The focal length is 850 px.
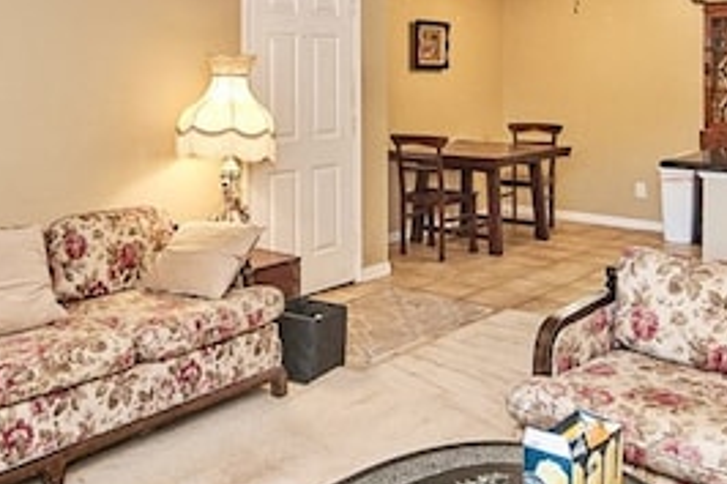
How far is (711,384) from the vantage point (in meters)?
2.72

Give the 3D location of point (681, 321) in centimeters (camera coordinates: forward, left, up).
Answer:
(292, -103, -24)

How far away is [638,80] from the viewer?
7.86 meters

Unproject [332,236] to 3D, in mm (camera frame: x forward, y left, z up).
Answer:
(5647, 222, 54)

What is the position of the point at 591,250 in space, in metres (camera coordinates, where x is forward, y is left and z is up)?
(7.10, -1.83, -0.03)

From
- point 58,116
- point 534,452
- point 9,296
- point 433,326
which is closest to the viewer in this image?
point 534,452

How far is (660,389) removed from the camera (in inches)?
105

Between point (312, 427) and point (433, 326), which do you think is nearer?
point (312, 427)

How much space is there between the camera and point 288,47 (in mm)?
5091

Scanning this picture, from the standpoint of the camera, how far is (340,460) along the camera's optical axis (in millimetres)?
3284

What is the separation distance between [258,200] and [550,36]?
14.5 ft

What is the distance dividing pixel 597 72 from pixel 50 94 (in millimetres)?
5677

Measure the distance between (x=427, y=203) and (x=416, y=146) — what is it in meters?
0.47

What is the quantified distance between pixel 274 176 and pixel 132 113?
3.74 ft

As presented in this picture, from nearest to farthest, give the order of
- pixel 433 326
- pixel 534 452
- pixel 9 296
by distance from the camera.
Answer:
pixel 534 452 < pixel 9 296 < pixel 433 326

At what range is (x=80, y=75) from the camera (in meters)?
3.95

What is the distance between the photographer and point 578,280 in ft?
20.0

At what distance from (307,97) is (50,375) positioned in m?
2.81

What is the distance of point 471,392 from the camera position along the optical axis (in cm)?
397

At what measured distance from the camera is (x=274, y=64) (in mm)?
5021

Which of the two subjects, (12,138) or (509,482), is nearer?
(509,482)

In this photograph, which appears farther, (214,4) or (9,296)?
(214,4)

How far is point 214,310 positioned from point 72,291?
0.64 m
